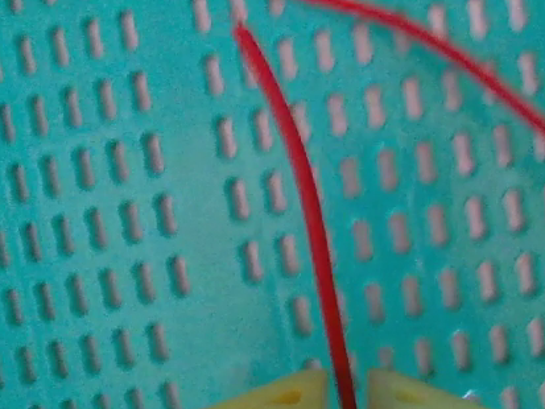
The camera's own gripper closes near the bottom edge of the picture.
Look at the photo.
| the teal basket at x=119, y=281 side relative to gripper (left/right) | left |
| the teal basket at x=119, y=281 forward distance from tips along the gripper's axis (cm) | 3.7 |
